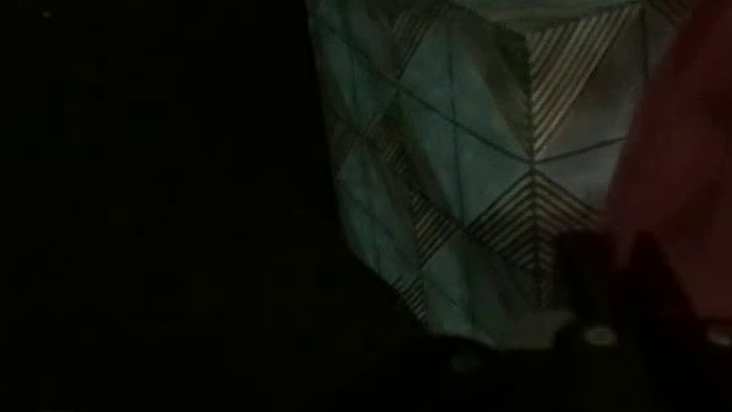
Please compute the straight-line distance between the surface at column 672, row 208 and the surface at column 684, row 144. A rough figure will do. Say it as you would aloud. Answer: One centimetre.
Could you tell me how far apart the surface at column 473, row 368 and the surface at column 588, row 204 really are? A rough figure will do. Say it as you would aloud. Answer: Nine centimetres.
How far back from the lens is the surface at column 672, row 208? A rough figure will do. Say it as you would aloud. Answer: Seventeen centimetres.
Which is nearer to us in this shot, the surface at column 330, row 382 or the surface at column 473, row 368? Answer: The surface at column 473, row 368.
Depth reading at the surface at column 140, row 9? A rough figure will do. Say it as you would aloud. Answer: Twenty-eight centimetres.
